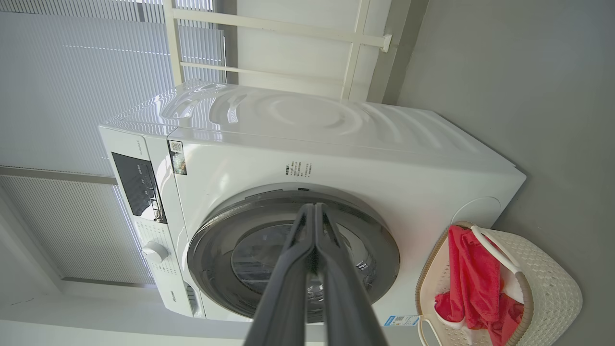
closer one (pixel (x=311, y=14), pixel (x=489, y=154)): pixel (x=489, y=154)
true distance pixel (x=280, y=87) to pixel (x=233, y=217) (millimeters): 914
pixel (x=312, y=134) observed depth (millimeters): 470
